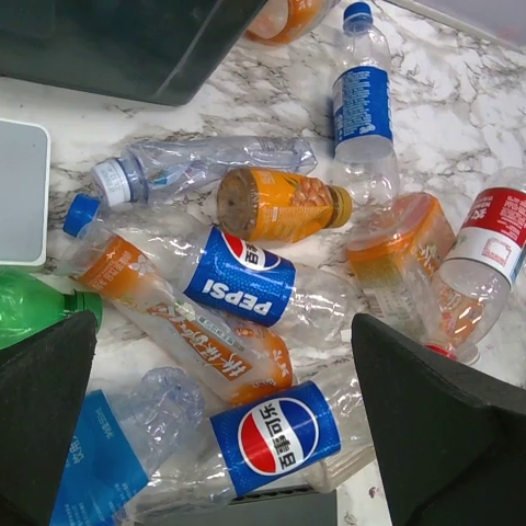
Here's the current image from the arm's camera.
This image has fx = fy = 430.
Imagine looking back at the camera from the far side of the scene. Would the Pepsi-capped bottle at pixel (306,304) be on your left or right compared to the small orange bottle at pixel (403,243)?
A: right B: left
A: right
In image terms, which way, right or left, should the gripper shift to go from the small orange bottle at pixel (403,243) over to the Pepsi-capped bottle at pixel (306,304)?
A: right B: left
B: left
